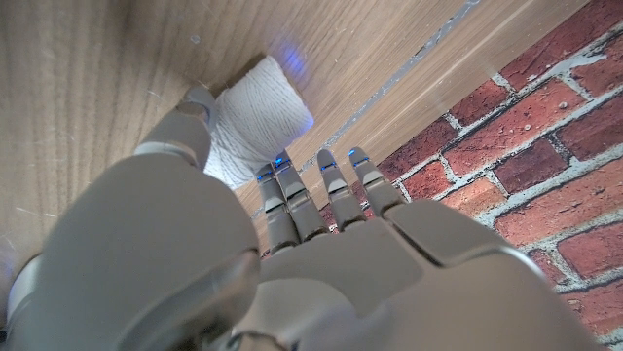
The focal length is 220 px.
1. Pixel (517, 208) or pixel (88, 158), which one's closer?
pixel (88, 158)
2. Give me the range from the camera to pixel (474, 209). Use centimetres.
around 42 cm
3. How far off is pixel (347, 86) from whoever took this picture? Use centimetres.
around 21 cm
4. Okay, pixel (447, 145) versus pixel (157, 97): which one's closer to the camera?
pixel (157, 97)
